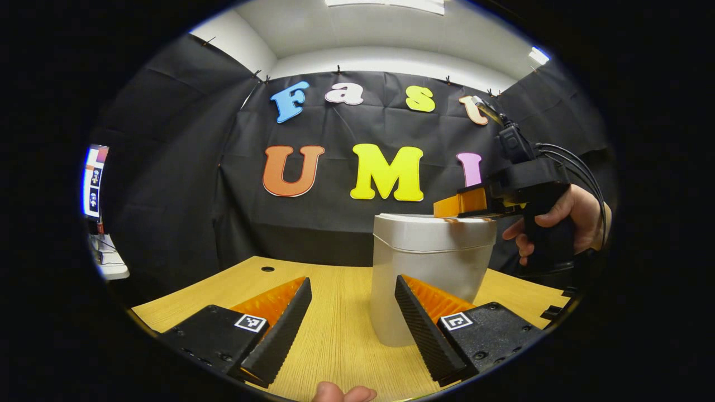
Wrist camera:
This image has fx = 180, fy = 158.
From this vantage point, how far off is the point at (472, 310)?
Roughly 2.6 inches

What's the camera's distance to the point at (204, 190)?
Roughly 24.9 inches

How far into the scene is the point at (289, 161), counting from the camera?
Roughly 31.2 inches

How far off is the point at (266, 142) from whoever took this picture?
Roughly 31.7 inches

